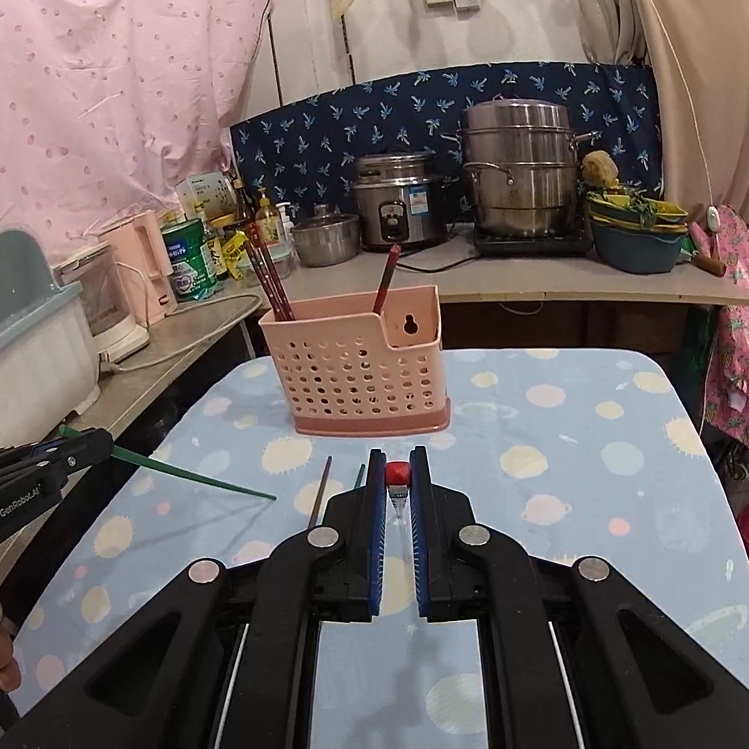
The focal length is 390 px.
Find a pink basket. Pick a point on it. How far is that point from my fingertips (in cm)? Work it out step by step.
Where the fingertips would meet: pixel (402, 473), depth ≈ 12.9 cm
Pink basket: pixel (357, 371), depth ≈ 39.3 cm
Ahead = object depth - fingertip depth = 39.3 - 12.9 = 26.4 cm
Right of the fingertips ≈ -4.4 cm
Down from the fingertips ≈ -3.2 cm
Straight-line distance = sqrt(ahead^2 + right^2 + down^2) = sqrt(26.4^2 + (-4.4)^2 + (-3.2)^2) = 27.0 cm
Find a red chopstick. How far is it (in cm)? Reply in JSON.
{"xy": [395, 251], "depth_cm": 31.1}
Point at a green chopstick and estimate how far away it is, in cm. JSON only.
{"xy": [118, 453], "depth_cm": 18.6}
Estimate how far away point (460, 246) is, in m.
0.978
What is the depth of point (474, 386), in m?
0.481
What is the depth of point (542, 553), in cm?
26.4
